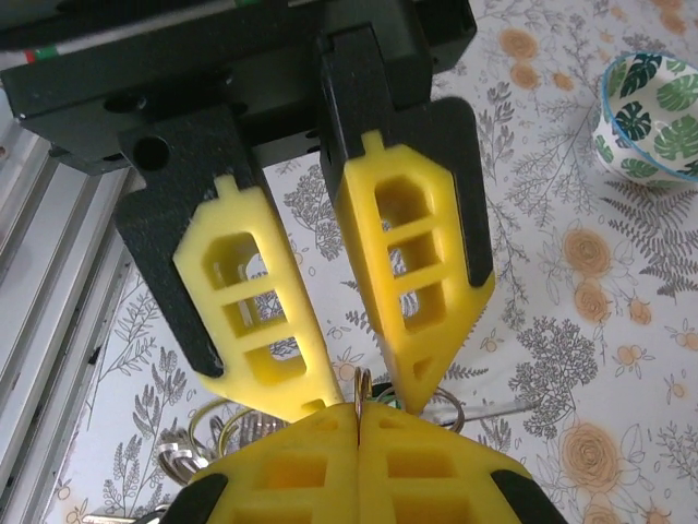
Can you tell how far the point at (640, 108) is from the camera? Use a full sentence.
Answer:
The distance from the camera to the point at (640, 108) is 37.2 centimetres.
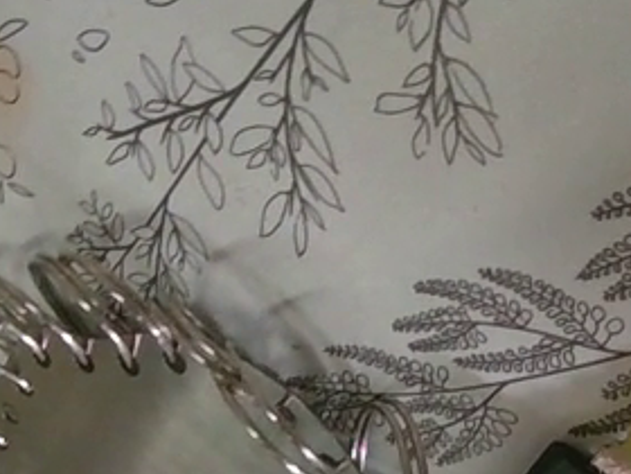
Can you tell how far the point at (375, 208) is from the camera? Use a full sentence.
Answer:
The distance from the camera to the point at (375, 208) is 10.8 centimetres.
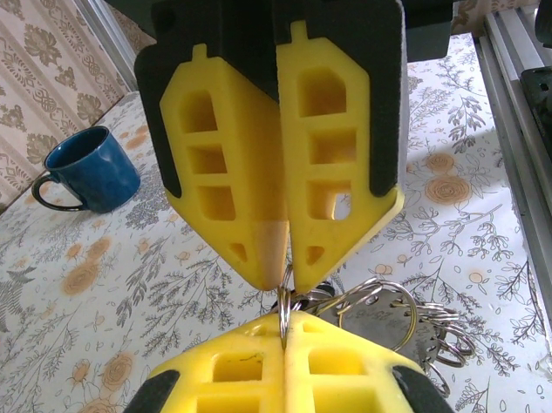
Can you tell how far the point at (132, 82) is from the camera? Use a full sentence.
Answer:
The distance from the camera to the point at (132, 82) is 79.9 centimetres.
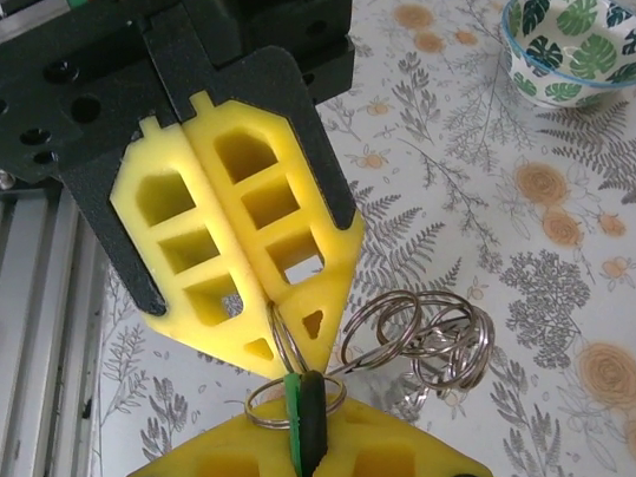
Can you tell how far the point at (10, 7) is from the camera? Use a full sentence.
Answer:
The distance from the camera to the point at (10, 7) is 8.2 centimetres.
